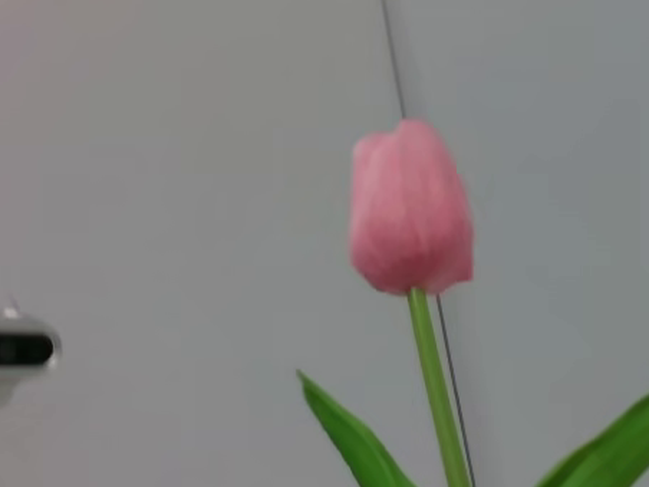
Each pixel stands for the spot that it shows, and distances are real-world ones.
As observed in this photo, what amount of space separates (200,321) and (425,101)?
0.814 ft

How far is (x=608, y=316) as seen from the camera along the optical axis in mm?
631

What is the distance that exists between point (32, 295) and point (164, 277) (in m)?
0.10

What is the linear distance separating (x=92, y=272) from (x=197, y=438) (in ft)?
0.47

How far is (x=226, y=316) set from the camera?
665 millimetres

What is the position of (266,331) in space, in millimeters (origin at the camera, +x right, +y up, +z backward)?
(-44, -67, -674)

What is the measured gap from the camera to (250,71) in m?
0.68

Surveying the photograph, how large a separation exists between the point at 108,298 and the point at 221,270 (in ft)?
0.28

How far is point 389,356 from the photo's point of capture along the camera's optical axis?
27.74 inches

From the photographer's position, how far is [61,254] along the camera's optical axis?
628 millimetres

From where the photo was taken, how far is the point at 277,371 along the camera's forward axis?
0.68m

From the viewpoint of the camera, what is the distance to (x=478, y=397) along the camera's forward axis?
701 millimetres

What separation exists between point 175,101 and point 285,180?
10.3 cm

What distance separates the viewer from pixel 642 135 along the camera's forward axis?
613 mm

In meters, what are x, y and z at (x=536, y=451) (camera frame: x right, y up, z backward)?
(0.153, -0.152, -0.673)

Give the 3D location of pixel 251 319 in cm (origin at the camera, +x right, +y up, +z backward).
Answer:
(-5.5, -5.8, -67.1)

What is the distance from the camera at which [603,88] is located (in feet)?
2.06

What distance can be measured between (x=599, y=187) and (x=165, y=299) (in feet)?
1.03
